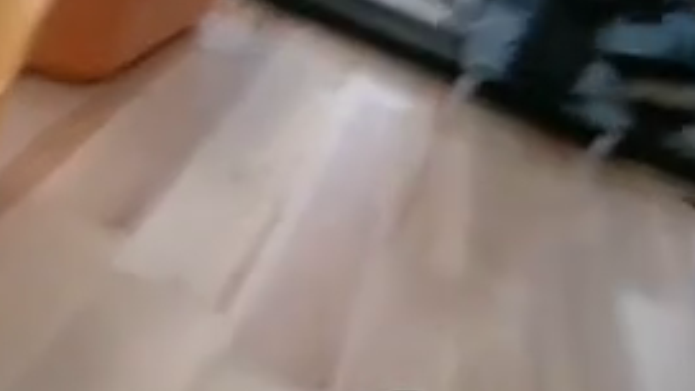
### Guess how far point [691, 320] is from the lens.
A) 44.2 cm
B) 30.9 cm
A) 44.2 cm

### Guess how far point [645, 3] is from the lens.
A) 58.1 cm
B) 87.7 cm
A) 58.1 cm

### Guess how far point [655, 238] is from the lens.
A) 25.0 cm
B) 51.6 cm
B) 51.6 cm

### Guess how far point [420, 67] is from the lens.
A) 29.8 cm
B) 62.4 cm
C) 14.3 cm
B) 62.4 cm

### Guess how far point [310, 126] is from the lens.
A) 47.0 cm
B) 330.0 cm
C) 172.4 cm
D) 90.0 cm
A) 47.0 cm

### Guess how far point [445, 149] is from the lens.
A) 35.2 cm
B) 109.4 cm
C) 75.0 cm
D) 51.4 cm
D) 51.4 cm

